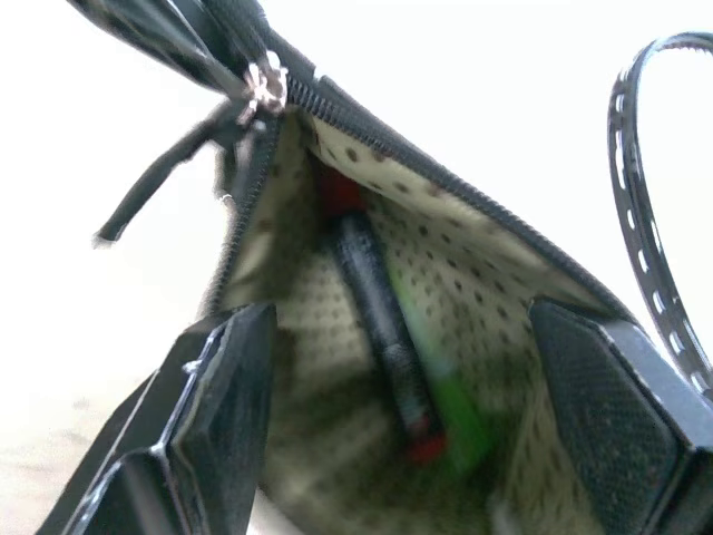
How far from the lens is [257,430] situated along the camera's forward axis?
8.2 centimetres

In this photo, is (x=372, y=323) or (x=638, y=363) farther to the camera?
(x=372, y=323)

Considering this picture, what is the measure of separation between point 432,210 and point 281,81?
39 millimetres

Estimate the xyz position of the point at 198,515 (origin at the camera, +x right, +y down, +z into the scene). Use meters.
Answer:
(-0.022, 0.035, 0.062)

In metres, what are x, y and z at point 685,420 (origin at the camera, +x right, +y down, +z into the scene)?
(0.045, 0.020, 0.058)

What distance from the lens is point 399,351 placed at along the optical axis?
175mm

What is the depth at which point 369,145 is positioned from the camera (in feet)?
0.282

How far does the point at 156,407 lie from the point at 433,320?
124 millimetres

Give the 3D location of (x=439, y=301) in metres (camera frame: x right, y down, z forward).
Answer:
(0.033, 0.013, 0.162)

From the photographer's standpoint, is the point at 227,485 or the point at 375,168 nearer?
the point at 227,485

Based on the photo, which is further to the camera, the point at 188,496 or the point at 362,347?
the point at 362,347

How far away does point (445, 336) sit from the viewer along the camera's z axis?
16.8 centimetres

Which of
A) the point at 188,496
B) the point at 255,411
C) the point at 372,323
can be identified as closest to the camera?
the point at 188,496

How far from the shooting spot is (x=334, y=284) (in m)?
0.170

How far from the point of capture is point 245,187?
88mm

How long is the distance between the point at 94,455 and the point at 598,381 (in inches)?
3.01

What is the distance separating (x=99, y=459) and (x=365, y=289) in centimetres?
12.3

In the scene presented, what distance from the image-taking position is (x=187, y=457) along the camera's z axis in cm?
5.8

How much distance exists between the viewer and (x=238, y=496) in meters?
0.072

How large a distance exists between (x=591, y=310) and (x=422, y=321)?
94 mm

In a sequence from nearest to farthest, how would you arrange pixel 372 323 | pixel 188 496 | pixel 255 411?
pixel 188 496 → pixel 255 411 → pixel 372 323

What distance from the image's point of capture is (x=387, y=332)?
0.176 m
